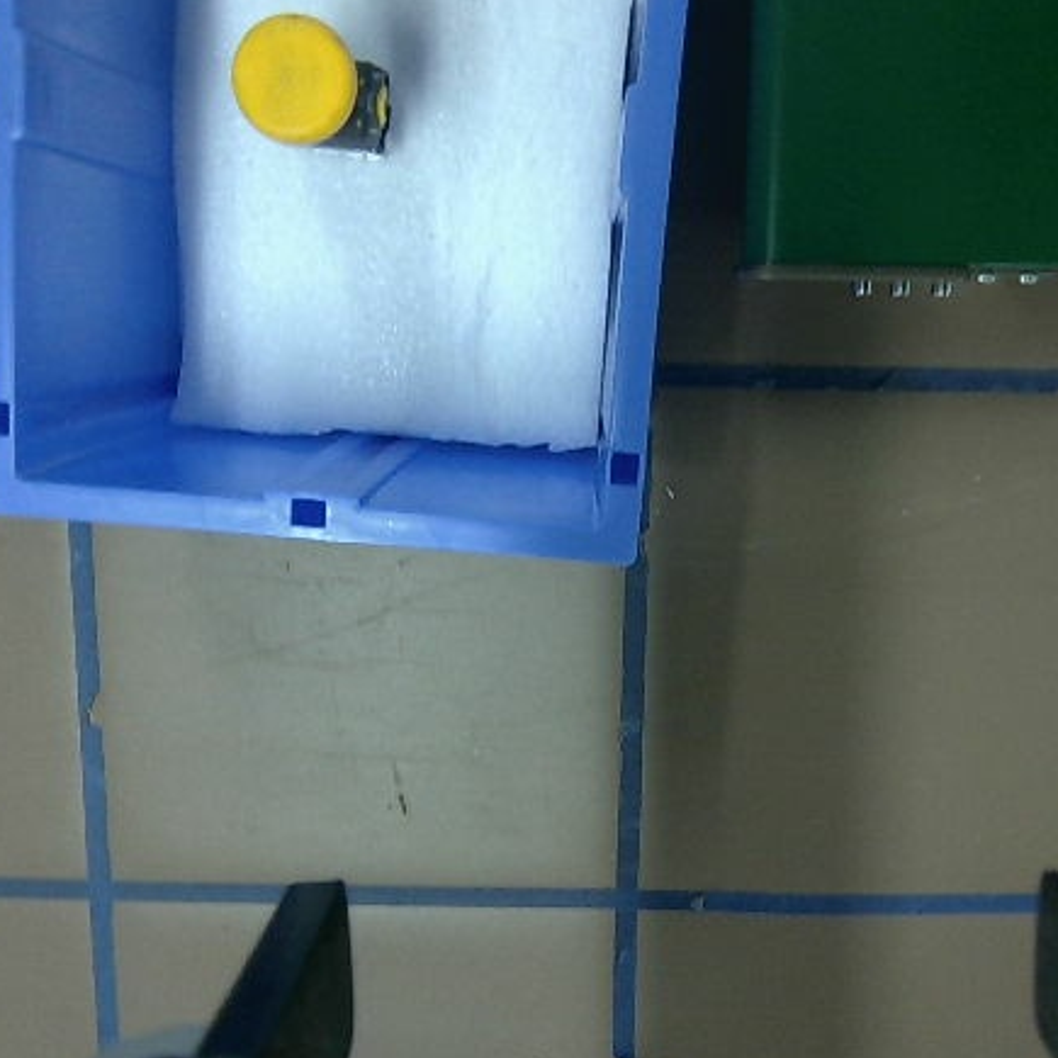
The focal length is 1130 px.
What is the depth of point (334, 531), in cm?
35.6
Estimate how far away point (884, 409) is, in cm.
46.7
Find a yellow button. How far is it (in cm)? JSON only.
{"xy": [295, 74], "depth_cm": 35.3}
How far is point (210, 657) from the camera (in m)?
0.482
